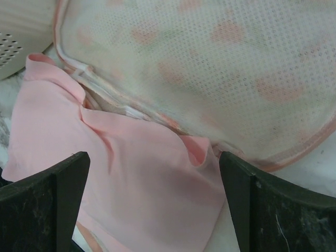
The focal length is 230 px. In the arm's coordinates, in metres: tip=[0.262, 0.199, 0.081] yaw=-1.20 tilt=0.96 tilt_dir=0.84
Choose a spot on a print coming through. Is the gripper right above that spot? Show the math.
Print coming through: pixel (228, 31)
Going straight down, the gripper lands at: (183, 147)
Offset right in the image ≈ 0.036 m
Offset up in the image ≈ 0.086 m
Image right, in the arm's axes = (cos(yaw), sin(yaw)) = (cos(-1.20), sin(-1.20)) = (0.362, -0.932)
Image up, in the arm's axes = (-sin(yaw), cos(yaw)) = (0.932, 0.362)
Move = offset right * image right + offset up * image up = 0.036 * (0.362, -0.932) + 0.086 * (0.932, 0.362) = (0.093, -0.002) m
Goal = tip + move = (0.262, 0.199) + (0.093, -0.002) = (0.355, 0.197) m
Distance to move = sqrt(0.093^2 + (-0.002)^2) = 0.093 m
Lined up (within 0.02 m)? 0.093 >= 0.02, so no
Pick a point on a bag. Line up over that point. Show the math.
Bag: pixel (112, 47)
Going straight down, the gripper lands at: (183, 147)
Offset right in the image ≈ -0.085 m
Offset up in the image ≈ 0.096 m
Image right, in the arm's axes = (cos(yaw), sin(yaw)) = (cos(-1.20), sin(-1.20)) = (0.362, -0.932)
Image up, in the arm's axes = (-sin(yaw), cos(yaw)) = (0.932, 0.362)
Move = offset right * image right + offset up * image up = -0.085 * (0.362, -0.932) + 0.096 * (0.932, 0.362) = (0.059, 0.114) m
Goal = tip + move = (0.262, 0.199) + (0.059, 0.114) = (0.321, 0.313) m
Distance to move = sqrt(0.059^2 + 0.114^2) = 0.128 m
Already lined up (within 0.02 m)? 0.128 >= 0.02, so no
